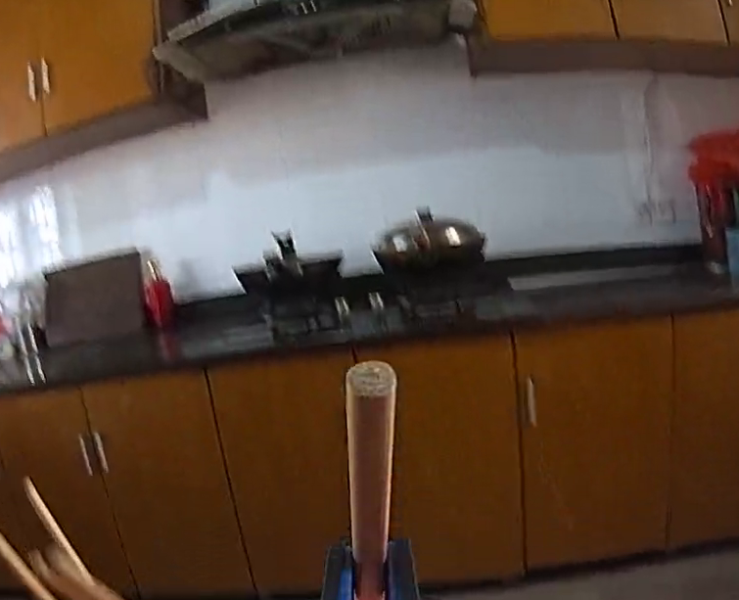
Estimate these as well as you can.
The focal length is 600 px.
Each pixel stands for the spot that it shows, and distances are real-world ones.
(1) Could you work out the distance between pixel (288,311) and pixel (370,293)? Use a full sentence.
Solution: The vector from pixel (288,311) to pixel (370,293) has a length of 9.4 in.
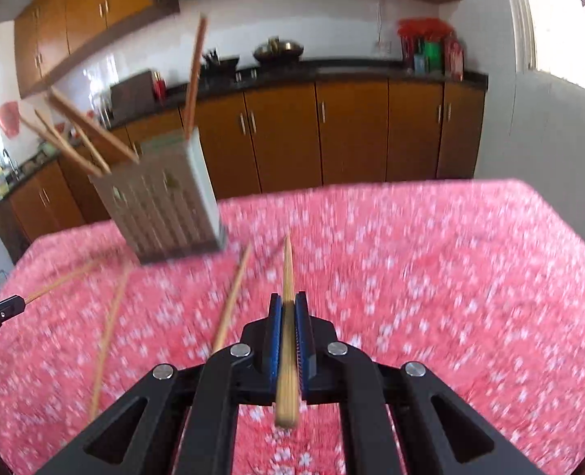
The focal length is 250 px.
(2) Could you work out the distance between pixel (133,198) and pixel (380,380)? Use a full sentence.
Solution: The vector from pixel (133,198) to pixel (380,380) has a length of 11.1 in.
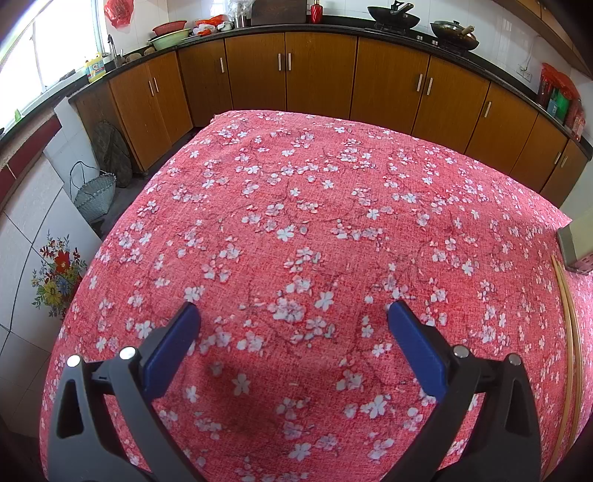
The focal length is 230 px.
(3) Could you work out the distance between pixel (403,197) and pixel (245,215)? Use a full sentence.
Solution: The vector from pixel (403,197) to pixel (245,215) has a length of 4.7 in.
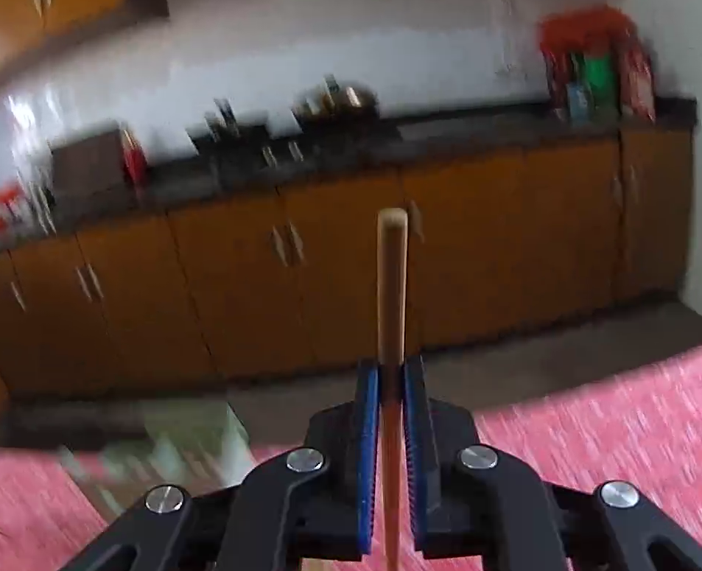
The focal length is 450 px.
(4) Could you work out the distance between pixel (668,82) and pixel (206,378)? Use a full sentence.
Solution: The vector from pixel (668,82) to pixel (206,378) has a length of 86.4 in.
